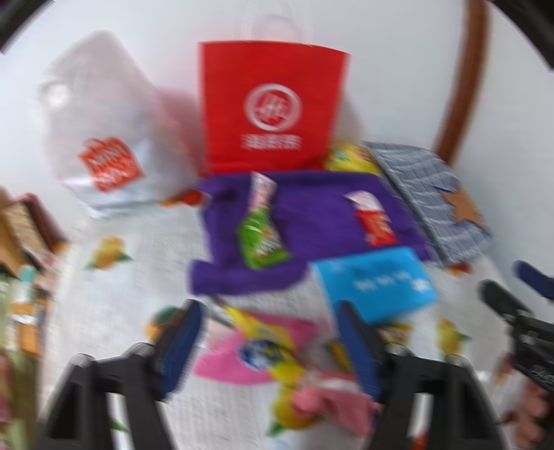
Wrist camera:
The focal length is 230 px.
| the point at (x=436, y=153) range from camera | 597 mm |
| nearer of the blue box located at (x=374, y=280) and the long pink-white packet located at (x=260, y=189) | the blue box |
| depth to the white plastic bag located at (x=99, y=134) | 234 mm |
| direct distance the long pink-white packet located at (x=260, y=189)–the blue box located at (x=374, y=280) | 231 mm |
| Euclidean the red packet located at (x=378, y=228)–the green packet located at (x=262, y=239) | 197 mm |
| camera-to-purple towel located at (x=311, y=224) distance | 370 mm |
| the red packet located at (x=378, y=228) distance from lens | 353 mm |
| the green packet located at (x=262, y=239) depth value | 288 mm |
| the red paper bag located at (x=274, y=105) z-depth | 340 mm |
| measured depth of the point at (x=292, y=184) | 424 mm |
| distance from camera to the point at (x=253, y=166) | 413 mm |
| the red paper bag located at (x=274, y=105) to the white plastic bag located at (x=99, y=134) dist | 274 mm |
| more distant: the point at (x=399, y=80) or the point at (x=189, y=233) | the point at (x=399, y=80) |
